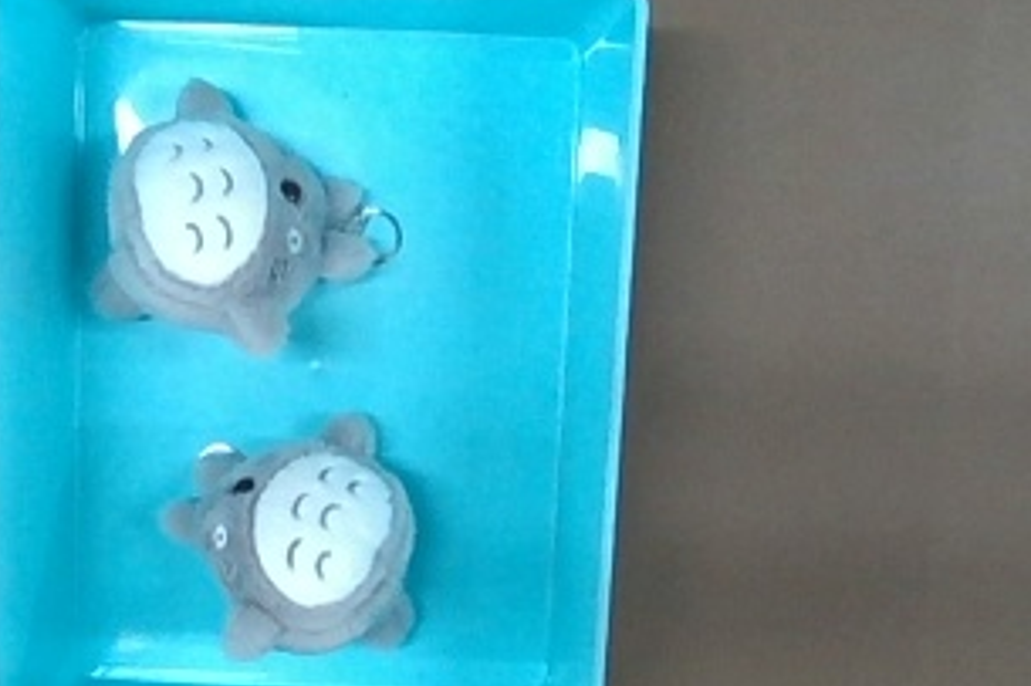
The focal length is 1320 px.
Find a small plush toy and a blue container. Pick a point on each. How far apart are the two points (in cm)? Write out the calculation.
Small plush toy: pixel (309, 528), depth ≈ 53.6 cm
Blue container: pixel (471, 96), depth ≈ 57.7 cm
Offset in the image plane ≈ 19.9 cm
Depth offset = 57.7 - 53.6 = 4.1 cm
Straight-line distance = √(offset in the image plane² + depth offset²) = √(19.9² + 4.1²) = 20.3 cm
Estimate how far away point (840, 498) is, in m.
0.603
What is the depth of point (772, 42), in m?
0.573
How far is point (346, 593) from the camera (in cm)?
53.5
